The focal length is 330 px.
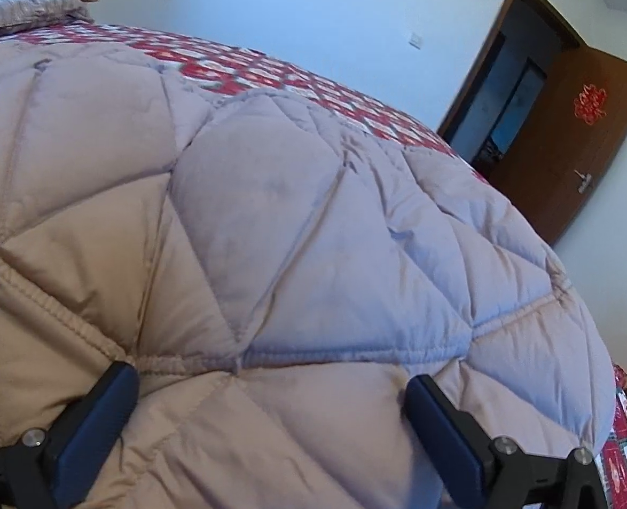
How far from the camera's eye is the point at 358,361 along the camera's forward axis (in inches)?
4.25

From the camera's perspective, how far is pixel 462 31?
173.5cm

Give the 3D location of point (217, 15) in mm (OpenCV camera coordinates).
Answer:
(-533, -1532, 1596)

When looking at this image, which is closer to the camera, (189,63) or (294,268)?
(294,268)

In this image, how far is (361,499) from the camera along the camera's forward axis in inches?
2.90

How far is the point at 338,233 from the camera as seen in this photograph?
0.127m

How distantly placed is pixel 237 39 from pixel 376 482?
2.242 meters

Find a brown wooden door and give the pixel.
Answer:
(572, 141)

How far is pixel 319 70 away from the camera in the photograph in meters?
1.921

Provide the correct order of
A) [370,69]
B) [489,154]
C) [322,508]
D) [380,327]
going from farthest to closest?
[489,154] → [370,69] → [380,327] → [322,508]

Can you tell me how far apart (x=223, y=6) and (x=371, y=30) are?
94.9cm

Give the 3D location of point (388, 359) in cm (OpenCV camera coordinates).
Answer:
(2.8, 3.7, 11.2)

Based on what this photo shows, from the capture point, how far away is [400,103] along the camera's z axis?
2.093m

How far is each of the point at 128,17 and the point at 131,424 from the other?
2.381 meters

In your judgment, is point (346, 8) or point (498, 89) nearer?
point (346, 8)

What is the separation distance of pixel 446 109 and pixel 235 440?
254.7 cm

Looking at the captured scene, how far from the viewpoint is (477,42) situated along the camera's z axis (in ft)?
5.821

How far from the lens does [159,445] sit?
7.7cm
